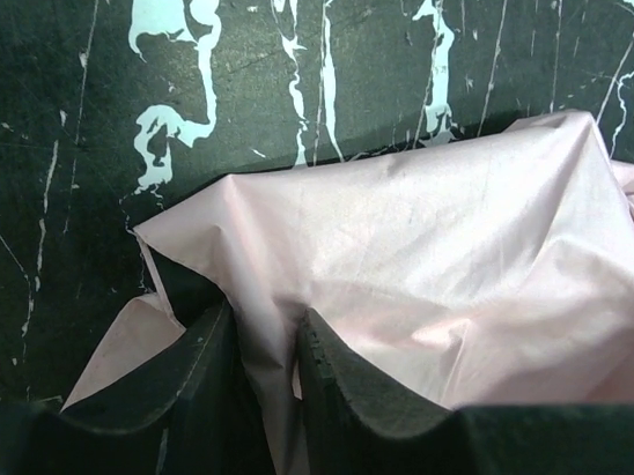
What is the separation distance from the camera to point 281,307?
0.143m

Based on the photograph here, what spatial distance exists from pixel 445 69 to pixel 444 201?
0.039 metres

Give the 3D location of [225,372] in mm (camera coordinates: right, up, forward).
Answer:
(-23, -34, 123)

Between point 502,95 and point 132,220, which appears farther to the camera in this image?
point 502,95

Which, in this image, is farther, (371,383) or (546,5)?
(546,5)

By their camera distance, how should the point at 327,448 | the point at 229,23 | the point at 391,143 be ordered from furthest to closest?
1. the point at 391,143
2. the point at 229,23
3. the point at 327,448

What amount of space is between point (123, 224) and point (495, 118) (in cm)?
11.8

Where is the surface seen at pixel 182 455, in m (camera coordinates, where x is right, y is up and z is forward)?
(-0.019, -0.030, 0.067)

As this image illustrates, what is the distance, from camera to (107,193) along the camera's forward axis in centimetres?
12.7

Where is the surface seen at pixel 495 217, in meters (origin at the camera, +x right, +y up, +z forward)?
(0.054, 0.006, 0.157)

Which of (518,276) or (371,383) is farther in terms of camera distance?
(518,276)

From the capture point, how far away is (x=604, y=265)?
0.571 feet

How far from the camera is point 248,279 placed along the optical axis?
0.136 m

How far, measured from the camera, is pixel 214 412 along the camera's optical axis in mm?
103

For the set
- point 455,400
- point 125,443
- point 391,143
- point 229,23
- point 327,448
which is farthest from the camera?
point 455,400

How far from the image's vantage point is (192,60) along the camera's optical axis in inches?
4.94

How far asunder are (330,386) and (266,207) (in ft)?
0.210

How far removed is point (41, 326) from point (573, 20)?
18.3 centimetres

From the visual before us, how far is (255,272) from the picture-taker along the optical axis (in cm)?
13.7

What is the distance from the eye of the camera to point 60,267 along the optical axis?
0.420 feet

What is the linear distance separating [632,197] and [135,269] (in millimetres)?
168

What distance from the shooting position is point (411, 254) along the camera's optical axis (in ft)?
0.495

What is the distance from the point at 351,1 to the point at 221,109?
45mm
